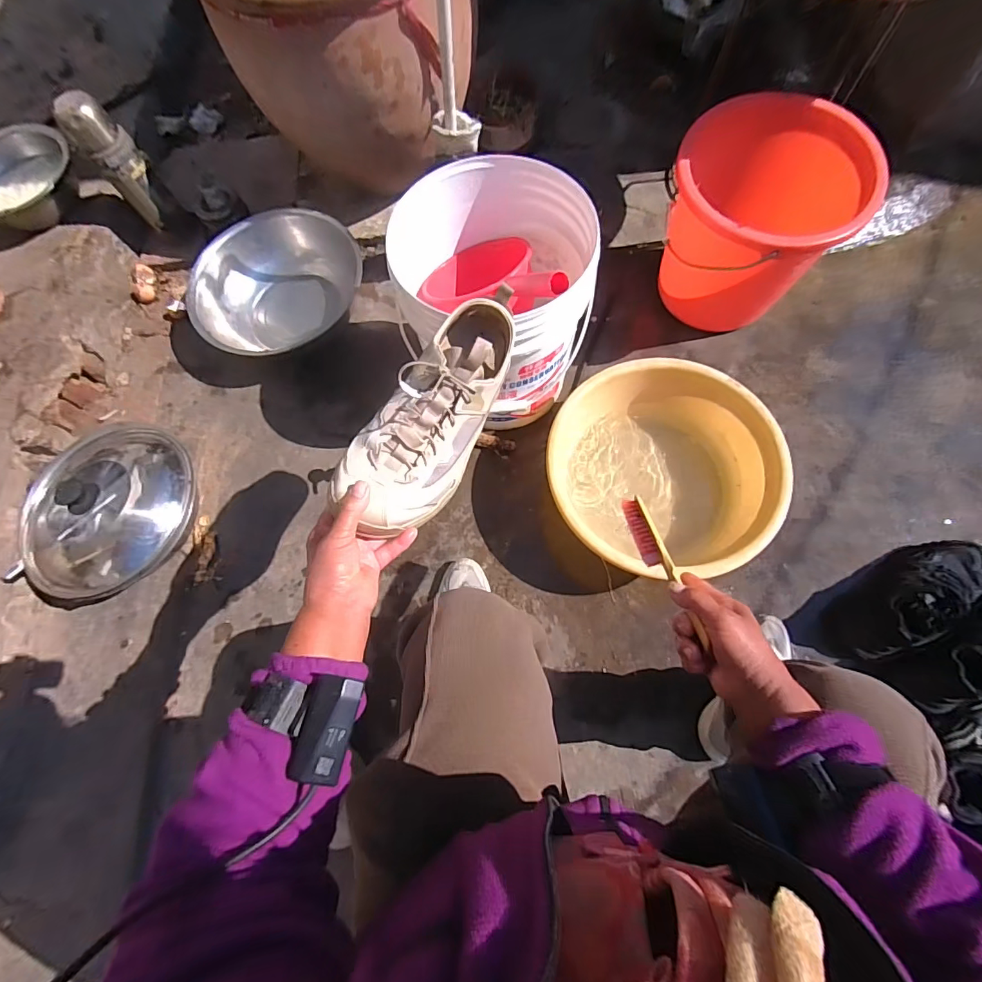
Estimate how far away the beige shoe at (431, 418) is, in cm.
47.5
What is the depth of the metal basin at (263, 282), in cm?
111.2
